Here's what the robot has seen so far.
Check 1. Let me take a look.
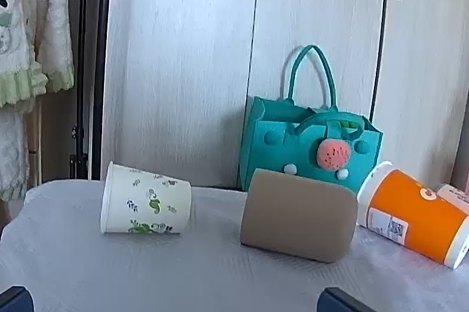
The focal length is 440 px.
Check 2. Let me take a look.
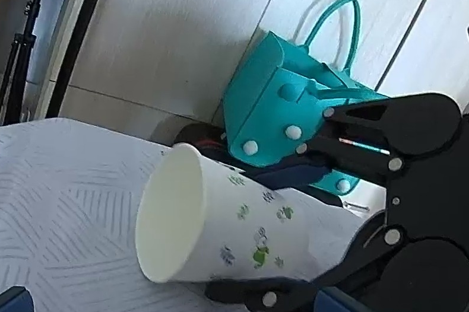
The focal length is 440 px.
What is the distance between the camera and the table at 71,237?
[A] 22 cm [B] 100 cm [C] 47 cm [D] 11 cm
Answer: A
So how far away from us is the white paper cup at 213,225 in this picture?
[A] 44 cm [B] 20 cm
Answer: B
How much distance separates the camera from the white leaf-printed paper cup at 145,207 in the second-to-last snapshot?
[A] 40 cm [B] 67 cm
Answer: A
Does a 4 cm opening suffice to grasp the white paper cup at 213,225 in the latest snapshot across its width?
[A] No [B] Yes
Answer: A
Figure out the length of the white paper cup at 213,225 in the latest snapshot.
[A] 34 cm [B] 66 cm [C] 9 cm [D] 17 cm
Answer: C
